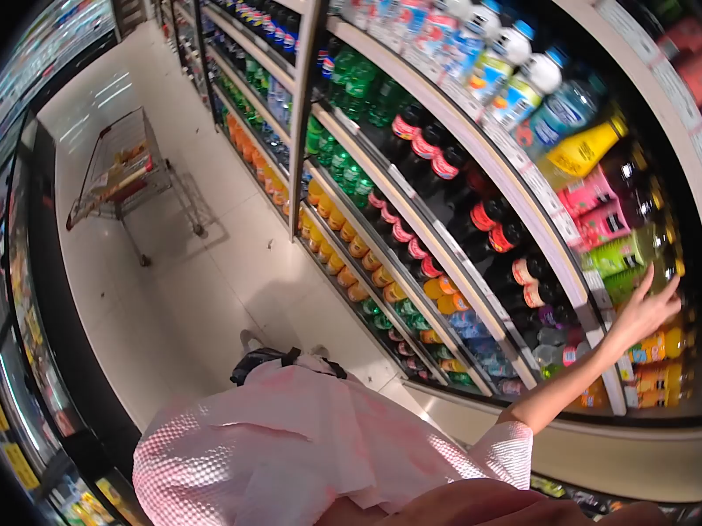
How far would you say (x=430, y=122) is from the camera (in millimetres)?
516

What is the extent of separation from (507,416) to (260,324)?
5.139ft

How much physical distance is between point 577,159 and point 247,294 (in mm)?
1793

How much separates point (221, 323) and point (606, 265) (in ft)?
6.005

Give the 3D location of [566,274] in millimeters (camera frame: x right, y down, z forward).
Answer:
(382, 21, 367)

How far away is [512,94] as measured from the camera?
0.983ft

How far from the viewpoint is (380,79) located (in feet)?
1.877

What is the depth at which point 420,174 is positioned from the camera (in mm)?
727

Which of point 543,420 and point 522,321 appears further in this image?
point 522,321

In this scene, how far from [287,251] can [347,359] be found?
0.837 meters

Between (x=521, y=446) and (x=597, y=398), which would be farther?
(x=597, y=398)

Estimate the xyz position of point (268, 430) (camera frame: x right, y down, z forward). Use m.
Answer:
(-0.088, 0.171, 0.228)

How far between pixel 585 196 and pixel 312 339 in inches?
65.52

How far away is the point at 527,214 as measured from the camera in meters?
0.379

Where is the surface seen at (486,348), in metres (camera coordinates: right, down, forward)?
(0.471, 0.304, 0.829)

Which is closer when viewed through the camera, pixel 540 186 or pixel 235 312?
pixel 540 186

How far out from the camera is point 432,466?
0.769 feet

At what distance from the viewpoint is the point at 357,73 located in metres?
0.558

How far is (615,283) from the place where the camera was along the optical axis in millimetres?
312

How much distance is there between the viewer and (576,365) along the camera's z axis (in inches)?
12.20

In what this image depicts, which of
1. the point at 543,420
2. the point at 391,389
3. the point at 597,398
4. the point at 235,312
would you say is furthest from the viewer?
the point at 391,389

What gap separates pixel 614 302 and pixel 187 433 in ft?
2.184

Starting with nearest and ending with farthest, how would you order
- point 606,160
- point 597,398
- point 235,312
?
point 606,160 < point 597,398 < point 235,312
